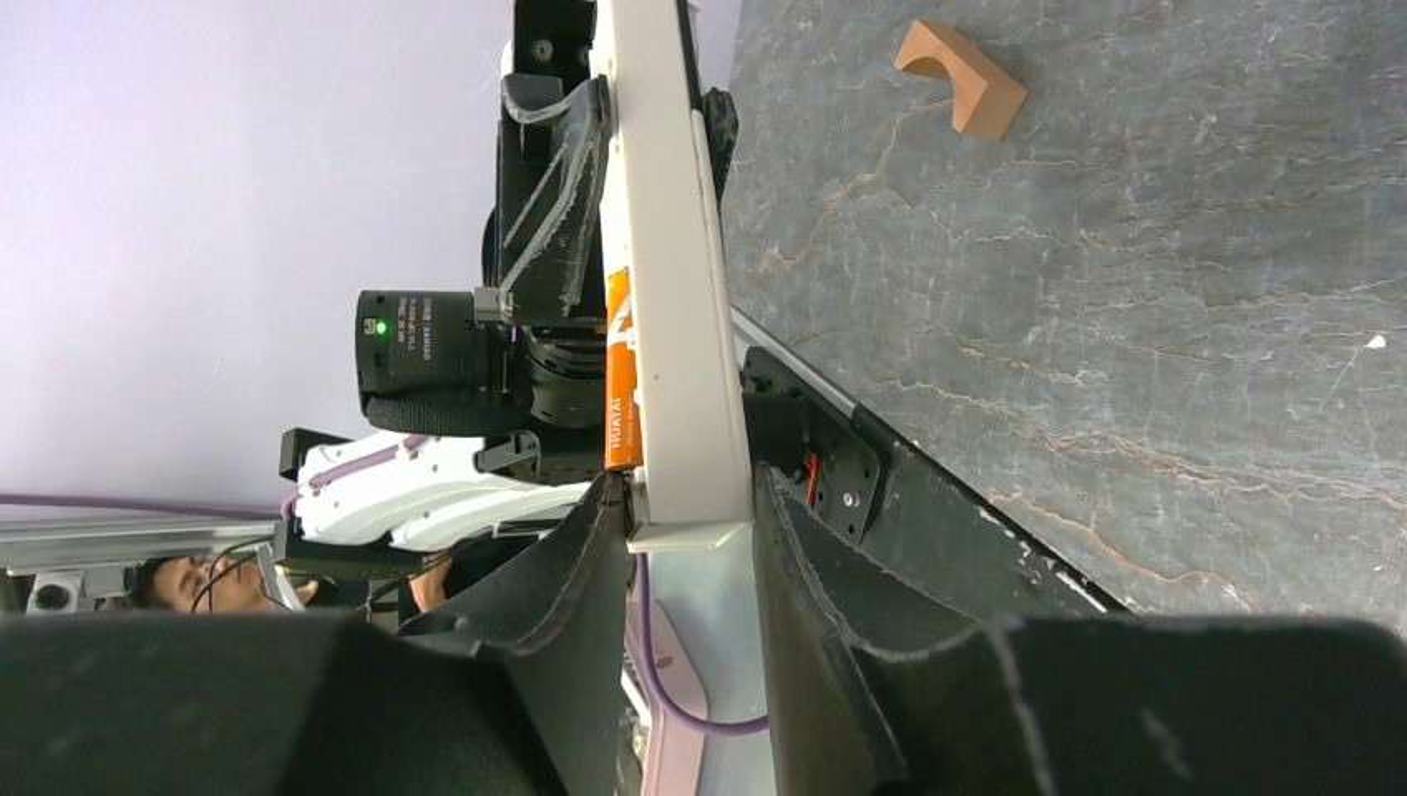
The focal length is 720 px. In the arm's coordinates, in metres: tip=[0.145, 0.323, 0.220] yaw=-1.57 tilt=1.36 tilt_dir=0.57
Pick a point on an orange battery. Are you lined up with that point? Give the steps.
Orange battery: pixel (623, 395)
Where the gripper would land, going straight down: (1312, 471)
Error right in the picture ≈ -0.004 m
Error up in the picture ≈ 0.018 m
Picture right, in the arm's axes = (cos(yaw), sin(yaw)) = (cos(-1.57), sin(-1.57)) = (0.001, -1.000)
Picture up, in the arm's axes = (-sin(yaw), cos(yaw)) = (1.000, 0.001)
Move = error right × picture right + error up × picture up = -0.004 × (0.001, -1.000) + 0.018 × (1.000, 0.001) = (0.018, 0.004) m
New position = tip + move = (0.145, 0.323) + (0.018, 0.004) = (0.163, 0.327) m
Distance to move = √(0.018² + 0.004²) = 0.018 m
Lined up (within 0.02 m)? 0.018 < 0.02, so yes
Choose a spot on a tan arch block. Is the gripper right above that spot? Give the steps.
Tan arch block: pixel (963, 73)
Where the gripper would land, going straight down: (1312, 471)
Error right in the picture ≈ -0.113 m
Error up in the picture ≈ 0.185 m
Picture right, in the arm's axes = (cos(yaw), sin(yaw)) = (cos(-1.57), sin(-1.57)) = (0.001, -1.000)
Picture up, in the arm's axes = (-sin(yaw), cos(yaw)) = (1.000, 0.001)
Move = error right × picture right + error up × picture up = -0.113 × (0.001, -1.000) + 0.185 × (1.000, 0.001) = (0.185, 0.113) m
New position = tip + move = (0.145, 0.323) + (0.185, 0.113) = (0.330, 0.436) m
Distance to move = √(0.185² + 0.113²) = 0.217 m
Lined up (within 0.02 m)? 0.217 ≥ 0.02, so no
